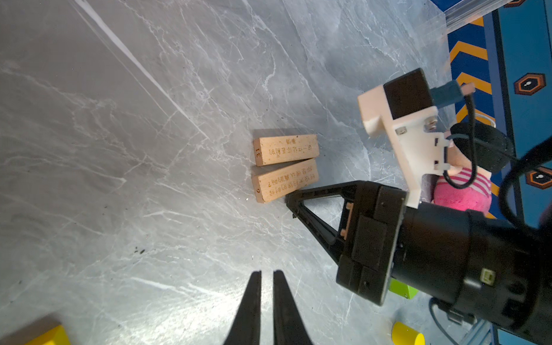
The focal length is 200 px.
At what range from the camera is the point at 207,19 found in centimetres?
18.1

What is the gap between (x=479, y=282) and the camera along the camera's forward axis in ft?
0.37

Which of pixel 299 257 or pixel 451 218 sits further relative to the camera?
pixel 299 257

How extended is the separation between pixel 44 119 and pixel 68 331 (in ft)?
0.42

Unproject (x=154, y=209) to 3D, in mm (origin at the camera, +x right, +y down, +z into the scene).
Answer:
(-94, 26, 150)

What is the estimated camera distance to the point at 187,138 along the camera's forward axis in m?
0.17

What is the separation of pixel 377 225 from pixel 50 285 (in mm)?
205

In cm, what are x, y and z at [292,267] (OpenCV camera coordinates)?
(1.8, 9.6, 21.7)

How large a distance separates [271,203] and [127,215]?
0.12m

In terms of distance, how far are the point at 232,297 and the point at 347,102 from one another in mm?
264

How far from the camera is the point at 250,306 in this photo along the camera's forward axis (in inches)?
2.82

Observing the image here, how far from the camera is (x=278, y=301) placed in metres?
0.07

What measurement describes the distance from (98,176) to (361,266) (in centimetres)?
18.5

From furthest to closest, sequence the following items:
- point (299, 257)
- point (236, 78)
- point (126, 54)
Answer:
point (299, 257)
point (236, 78)
point (126, 54)

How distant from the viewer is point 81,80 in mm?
131

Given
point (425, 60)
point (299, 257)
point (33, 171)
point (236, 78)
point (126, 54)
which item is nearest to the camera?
point (33, 171)

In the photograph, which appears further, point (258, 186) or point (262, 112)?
point (262, 112)

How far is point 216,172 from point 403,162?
5.85 inches

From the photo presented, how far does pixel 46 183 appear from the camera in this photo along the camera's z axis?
119mm

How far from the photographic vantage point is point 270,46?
0.22 metres

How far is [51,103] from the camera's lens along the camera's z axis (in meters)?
0.12

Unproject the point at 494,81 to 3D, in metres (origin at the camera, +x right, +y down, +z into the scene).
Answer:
(0.541, -0.210, 0.511)

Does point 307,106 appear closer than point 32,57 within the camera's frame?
No
